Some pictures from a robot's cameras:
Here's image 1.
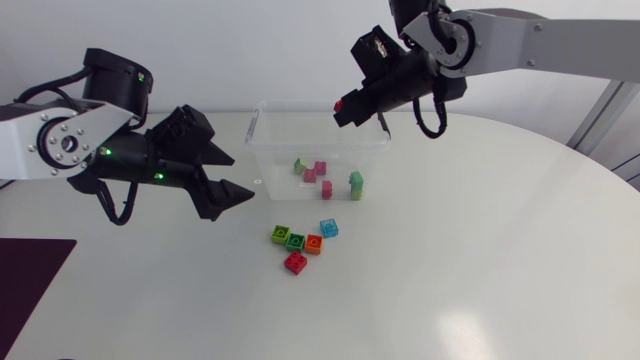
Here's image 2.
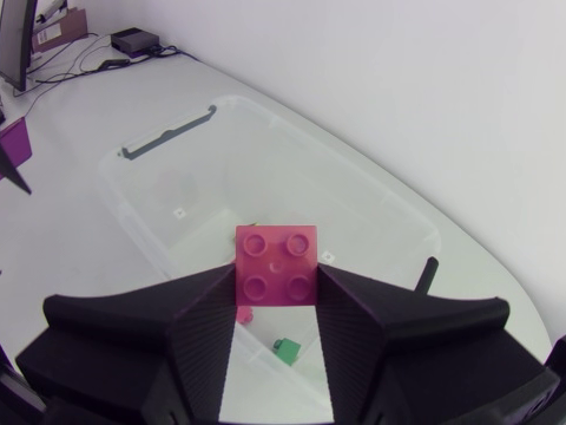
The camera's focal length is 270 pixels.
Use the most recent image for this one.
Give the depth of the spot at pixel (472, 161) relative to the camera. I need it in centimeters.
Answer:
About 41.1 cm.
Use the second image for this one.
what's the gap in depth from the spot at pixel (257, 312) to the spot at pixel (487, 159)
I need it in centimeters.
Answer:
About 6.0 cm.
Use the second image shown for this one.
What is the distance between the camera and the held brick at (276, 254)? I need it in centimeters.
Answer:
About 9.7 cm.
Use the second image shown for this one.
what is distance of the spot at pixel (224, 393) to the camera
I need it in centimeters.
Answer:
About 25.6 cm.
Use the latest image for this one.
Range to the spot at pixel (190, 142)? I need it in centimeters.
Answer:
About 28.4 cm.
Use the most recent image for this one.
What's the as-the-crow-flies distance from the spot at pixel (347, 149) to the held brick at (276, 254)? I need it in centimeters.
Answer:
About 50.9 cm.
